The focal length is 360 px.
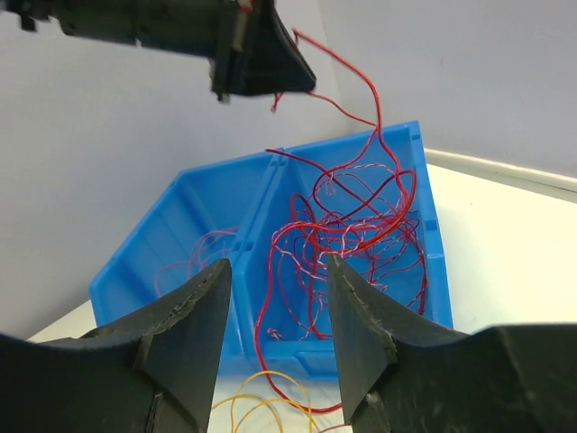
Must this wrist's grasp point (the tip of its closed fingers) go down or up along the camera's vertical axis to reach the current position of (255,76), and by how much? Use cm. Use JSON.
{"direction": "up", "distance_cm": 14.5}

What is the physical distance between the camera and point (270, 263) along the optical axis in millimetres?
310

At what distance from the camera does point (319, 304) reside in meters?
0.362

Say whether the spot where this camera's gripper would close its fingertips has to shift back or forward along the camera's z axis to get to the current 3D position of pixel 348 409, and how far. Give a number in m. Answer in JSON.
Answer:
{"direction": "back", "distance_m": 0.050}

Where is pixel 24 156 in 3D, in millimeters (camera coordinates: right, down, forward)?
(-324, -76, 429)

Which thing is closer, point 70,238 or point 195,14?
point 195,14

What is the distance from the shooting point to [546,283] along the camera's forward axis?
30.4cm

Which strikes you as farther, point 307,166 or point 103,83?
point 103,83

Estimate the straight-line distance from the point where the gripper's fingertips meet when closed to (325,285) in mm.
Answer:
238

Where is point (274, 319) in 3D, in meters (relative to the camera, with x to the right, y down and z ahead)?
(-0.013, 0.085, 0.300)

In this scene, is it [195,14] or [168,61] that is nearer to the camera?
[195,14]

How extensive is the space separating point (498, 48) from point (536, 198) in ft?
0.559

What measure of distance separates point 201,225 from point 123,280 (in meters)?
0.147

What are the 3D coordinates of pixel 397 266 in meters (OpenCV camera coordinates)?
(0.110, 0.049, 0.367)

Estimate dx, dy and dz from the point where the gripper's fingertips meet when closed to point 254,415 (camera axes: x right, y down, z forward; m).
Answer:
(-0.024, 0.144, 0.145)

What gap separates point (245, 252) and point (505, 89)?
1.163 feet

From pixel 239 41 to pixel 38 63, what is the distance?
292 mm

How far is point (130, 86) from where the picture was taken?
464mm

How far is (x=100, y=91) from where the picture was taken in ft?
1.473

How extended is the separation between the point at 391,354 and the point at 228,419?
29.2 centimetres

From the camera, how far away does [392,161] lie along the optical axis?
38.6 centimetres

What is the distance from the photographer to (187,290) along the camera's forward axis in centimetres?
10.4

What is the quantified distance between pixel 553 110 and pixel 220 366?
0.424m

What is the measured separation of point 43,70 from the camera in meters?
0.411

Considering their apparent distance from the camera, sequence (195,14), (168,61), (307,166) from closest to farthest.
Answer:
(195,14) < (307,166) < (168,61)

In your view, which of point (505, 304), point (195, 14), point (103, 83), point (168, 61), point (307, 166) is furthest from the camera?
point (168, 61)

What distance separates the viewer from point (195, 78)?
505 millimetres
